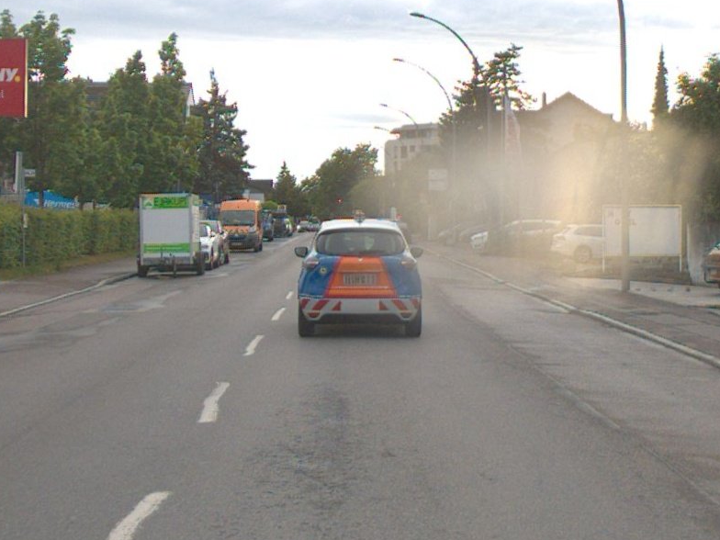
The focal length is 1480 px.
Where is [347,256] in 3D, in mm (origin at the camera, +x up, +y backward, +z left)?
(166, -19642, 162)

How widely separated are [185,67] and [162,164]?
496 inches

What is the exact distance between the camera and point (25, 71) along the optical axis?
39971 mm

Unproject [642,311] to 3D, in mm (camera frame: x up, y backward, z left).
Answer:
(-681, -25356, -4847)

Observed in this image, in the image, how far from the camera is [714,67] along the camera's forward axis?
4541cm

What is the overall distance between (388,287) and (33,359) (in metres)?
4.59

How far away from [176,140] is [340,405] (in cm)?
6497

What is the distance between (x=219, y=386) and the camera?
564 inches

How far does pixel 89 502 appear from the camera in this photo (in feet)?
27.8

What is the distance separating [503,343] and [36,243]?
27.0 metres

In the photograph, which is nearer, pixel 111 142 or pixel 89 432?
pixel 89 432

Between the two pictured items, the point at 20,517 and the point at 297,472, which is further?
the point at 297,472

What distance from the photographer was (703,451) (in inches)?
403

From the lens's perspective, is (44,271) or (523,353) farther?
(44,271)

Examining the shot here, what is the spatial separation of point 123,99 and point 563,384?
54.8 meters

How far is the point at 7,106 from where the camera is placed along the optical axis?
4001cm

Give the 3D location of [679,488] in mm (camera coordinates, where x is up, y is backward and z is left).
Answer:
(-1221, -8710, -1876)

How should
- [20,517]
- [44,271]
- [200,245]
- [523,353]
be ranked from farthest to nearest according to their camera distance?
[200,245], [44,271], [523,353], [20,517]

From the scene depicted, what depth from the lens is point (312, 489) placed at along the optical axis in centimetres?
862

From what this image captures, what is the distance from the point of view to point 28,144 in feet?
158

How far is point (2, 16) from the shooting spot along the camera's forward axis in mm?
47173

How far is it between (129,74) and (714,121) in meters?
31.7

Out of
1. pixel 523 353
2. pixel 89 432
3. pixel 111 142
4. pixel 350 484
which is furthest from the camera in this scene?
pixel 111 142
